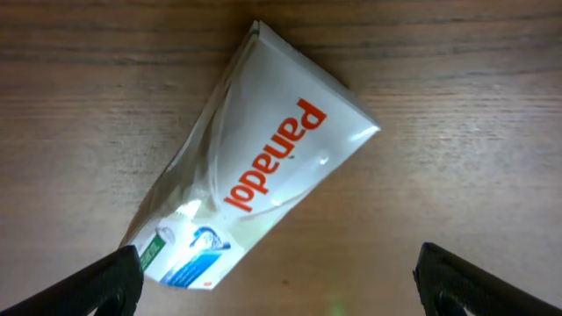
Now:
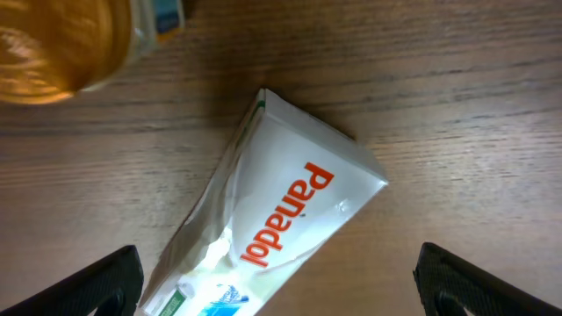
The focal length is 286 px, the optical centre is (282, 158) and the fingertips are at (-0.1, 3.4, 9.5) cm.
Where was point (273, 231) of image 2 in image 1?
[260, 172]
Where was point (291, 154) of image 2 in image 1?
[285, 88]
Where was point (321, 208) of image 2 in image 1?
[310, 151]
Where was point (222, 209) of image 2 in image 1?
[207, 147]
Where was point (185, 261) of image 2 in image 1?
[166, 203]
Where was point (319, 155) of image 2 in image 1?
[313, 92]
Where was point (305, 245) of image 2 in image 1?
[291, 190]
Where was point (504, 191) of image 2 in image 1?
[488, 155]
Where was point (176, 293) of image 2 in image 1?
[155, 238]
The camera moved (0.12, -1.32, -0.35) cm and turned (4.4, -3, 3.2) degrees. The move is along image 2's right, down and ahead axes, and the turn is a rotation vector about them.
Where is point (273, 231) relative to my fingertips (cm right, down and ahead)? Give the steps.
Match in image 1: (260, 172)
Lens distortion: small
Without the rotation = (260, 172) rotated by (-4.4, 3, -3.2) degrees = (276, 195)
Shift in y = 195 − 231 = -36 px
Pixels from centre = 195 − 158 = 37 px
Depth = (focal length × move down − pixels from centre × move ahead) / shift = (286 × (-1.32) − 37 × (-0.35)) / (-36) = (-377.52 − (-12.95)) / (-36) = -364.57 / (-36) = 10.1 cm
Right of the camera = (x − centre x) × depth / focal length = (273 − 282) × 10.1 / 286 = -0.3 cm
Down from the camera = (y − centre y) × depth / focal length = (231 − 158) × 10.1 / 286 = 2.6 cm
Offset = (right, down, depth) − fingertips = (-0.3, 2.6, 10.1) − (-0.1, 3.4, 9.5) = (-0.2, -0.8, 0.6) cm
Would closing now pinch that exact spot? maybe
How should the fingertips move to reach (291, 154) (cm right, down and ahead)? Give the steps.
Match in image 1: (285, 88)
Lens distortion: small
Without the rotation = (285, 88) rotated by (-4.4, 3, -3.2) degrees = (297, 110)
Shift in y = 110 − 154 = -44 px
Pixels from centre = 110 − 158 = -48 px
Depth = (focal length × move down − pixels from centre × move ahead) / shift = (286 × (-1.32) − (-48) × (-0.35)) / (-44) = (-377.52 − 16.8) / (-44) = -394.32 / (-44) = 9.0 cm
Right of the camera = (x − centre x) × depth / focal length = (291 − 282) × 9.0 / 286 = 0.3 cm
Down from the camera = (y − centre y) × depth / focal length = (154 − 158) × 9.0 / 286 = -0.1 cm
Offset = (right, down, depth) − fingertips = (0.3, -0.1, 9.0) − (-0.1, 3.4, 9.5) = (0.4, -3.5, -0.5) cm
Would closing now pinch that exact spot? no
